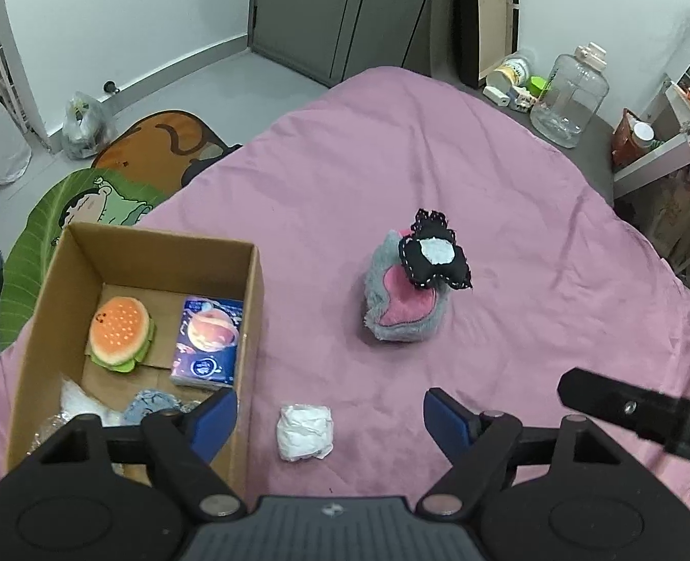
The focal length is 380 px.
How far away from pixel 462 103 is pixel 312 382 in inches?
18.36

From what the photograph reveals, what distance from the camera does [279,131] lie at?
43.4 centimetres

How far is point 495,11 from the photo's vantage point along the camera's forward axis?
63.9 centimetres

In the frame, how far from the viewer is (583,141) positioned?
2.158ft

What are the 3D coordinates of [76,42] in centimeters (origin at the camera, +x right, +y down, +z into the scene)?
(-76.3, -71.2, 72.5)

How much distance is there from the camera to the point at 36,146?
90.2 centimetres

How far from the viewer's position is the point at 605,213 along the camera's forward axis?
0.474 meters

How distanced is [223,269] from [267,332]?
0.072 meters

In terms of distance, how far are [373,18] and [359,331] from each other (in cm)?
110.3

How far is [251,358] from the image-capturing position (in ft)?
0.821

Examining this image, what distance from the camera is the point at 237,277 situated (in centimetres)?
27.6

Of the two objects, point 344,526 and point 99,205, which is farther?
point 99,205

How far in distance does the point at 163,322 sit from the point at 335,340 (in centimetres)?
14.6

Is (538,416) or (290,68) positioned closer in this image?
(538,416)

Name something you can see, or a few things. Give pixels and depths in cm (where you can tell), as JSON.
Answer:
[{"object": "large clear water jug", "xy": [569, 98]}, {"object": "pink bedspread", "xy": [437, 168], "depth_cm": 43.9}, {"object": "leaf-shaped cartoon rug", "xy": [76, 213]}, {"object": "smaller tied bag", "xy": [83, 124], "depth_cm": 82.5}, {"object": "brown rug", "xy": [157, 142], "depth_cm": 98.6}]

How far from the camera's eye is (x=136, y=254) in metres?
0.252

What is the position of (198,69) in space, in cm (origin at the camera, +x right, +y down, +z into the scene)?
(-54.9, -81.8, 121.6)
